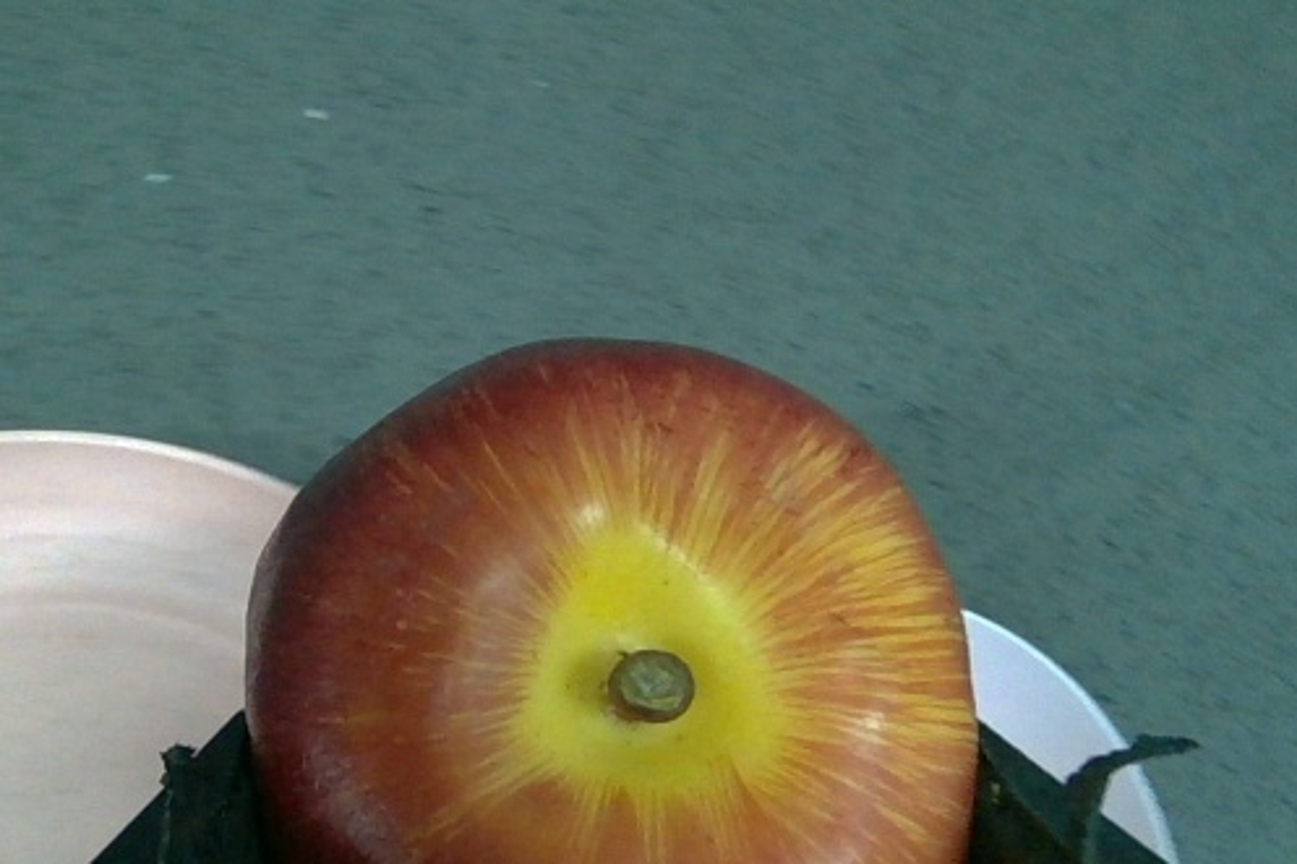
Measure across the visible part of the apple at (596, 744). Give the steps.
Actual size ≈ 6.1 cm
Endpoints: (264, 803), (968, 680)
Size in the image = √((968 − 264)² + (803 − 680)²) = 715 px
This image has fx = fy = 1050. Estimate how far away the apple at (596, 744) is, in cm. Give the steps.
Depth = focal length × actual size / size in the image = 1050 × 6.1 / 715 = 9.0 cm
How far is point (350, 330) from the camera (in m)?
0.282
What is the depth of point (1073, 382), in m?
0.337
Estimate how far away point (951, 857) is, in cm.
8.8
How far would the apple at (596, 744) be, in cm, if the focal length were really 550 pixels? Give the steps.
Depth = focal length × actual size / size in the image = 550 × 6.1 / 715 = 4.7 cm
